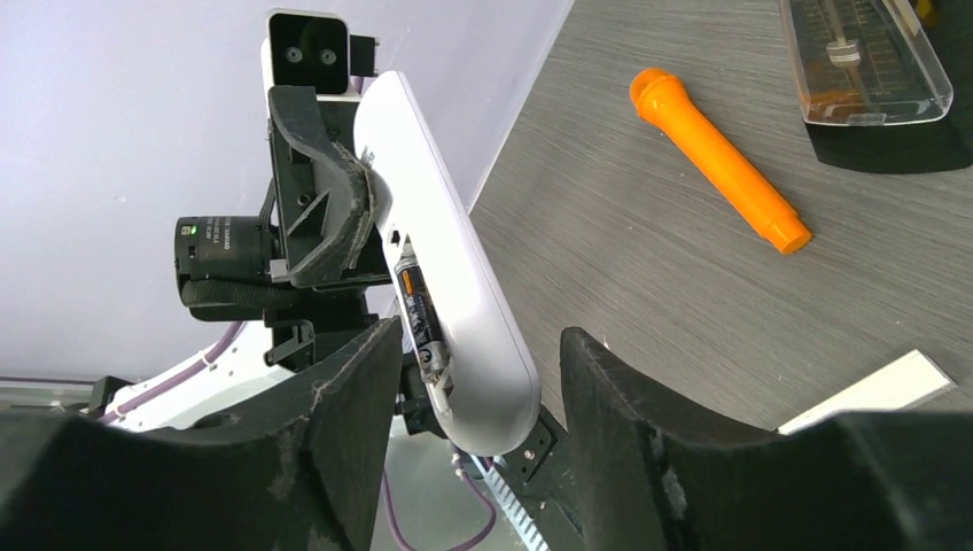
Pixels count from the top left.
[request] fingertips—the long white strip at (x=910, y=381) distance?
[reply] From the fingertips, the distance to the long white strip at (x=910, y=381) comes to 30.9 centimetres.
[request] Do I correct left or right to get aligned with the battery?
[reply] The side of the gripper that the battery is on is the left.
[request] Would the gripper have to move left or right to meet the orange cylinder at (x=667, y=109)?
[reply] Aligning the TCP with the orange cylinder requires a shift to the right.
[request] Tell me how much farther the gripper must advance to line up with the orange cylinder.
[reply] The along-axis distance from the fingertips to the orange cylinder works out to 33.7 centimetres.
